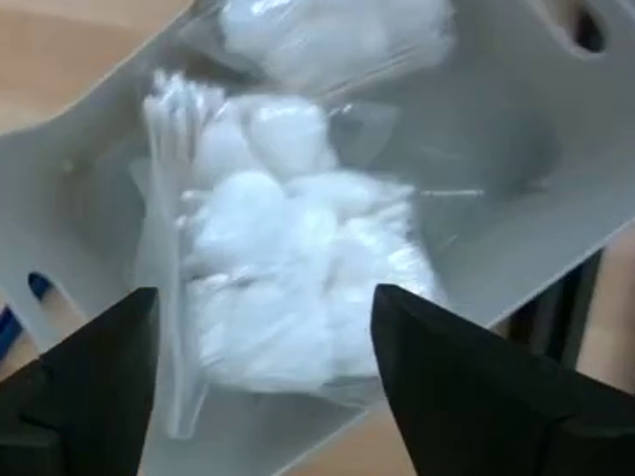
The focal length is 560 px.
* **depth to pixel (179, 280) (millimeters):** 170
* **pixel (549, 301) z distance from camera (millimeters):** 238
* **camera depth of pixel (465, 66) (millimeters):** 232
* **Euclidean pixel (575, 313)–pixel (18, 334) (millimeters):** 237
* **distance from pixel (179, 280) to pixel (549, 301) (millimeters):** 149
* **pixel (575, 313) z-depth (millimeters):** 239
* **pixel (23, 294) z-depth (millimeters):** 169
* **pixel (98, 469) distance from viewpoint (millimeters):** 66
